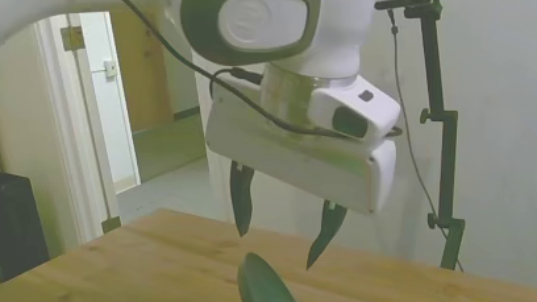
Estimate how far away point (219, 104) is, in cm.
53.7
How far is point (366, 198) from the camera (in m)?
0.483
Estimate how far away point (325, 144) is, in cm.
48.9
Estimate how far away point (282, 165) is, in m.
0.521
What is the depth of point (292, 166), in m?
0.515
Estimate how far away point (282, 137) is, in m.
0.513
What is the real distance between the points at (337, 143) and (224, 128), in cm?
12.8
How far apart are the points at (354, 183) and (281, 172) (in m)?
0.078
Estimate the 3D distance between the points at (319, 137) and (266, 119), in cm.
5.7
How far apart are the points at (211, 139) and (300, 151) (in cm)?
10.6
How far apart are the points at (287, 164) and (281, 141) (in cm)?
2.4
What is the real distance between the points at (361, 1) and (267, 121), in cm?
15.0
